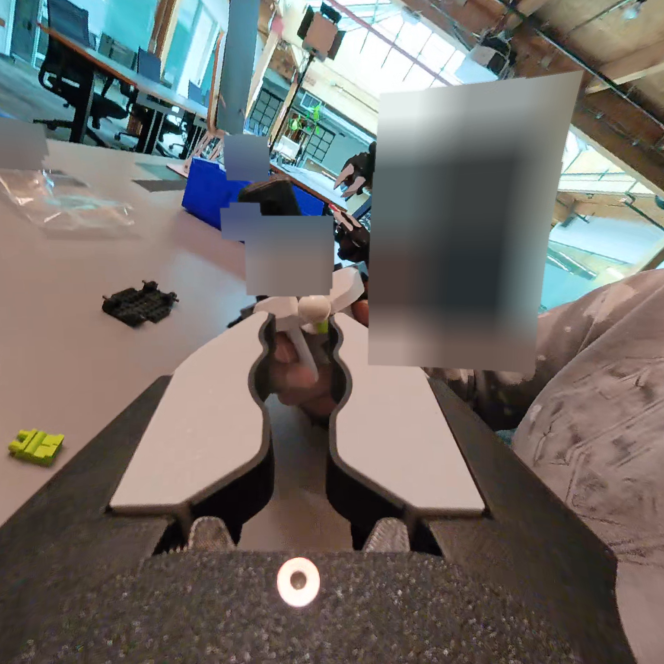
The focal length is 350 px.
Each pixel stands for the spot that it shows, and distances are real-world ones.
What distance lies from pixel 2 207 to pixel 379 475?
495 mm

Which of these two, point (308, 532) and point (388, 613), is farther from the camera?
point (308, 532)

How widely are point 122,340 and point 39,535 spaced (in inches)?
10.82

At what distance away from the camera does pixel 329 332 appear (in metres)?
0.121

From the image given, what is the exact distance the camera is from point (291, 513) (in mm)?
240

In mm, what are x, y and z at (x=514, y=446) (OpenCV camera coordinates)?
(154, 99, 312)

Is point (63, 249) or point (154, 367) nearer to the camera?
point (154, 367)

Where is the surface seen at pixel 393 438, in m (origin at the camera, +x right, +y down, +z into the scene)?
(0.013, 0.024, 0.077)

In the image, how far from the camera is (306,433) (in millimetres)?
320

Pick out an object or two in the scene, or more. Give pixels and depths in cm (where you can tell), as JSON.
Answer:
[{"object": "white lego assembly", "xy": [312, 310], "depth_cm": 14.4}, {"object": "clear plastic bag", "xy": [69, 201]}, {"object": "lime-green brick", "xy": [37, 446], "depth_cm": 17.5}, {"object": "black lego plate", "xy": [140, 302], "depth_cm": 34.1}]

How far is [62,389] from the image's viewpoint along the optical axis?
218 mm

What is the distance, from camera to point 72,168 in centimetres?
57.8

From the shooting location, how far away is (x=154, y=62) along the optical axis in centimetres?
382.7

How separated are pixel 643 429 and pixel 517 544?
0.796 ft

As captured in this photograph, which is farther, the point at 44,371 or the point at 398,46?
the point at 398,46

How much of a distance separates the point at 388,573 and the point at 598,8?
550.8cm

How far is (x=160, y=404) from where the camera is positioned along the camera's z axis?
0.080 metres

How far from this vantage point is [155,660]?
0.039 metres
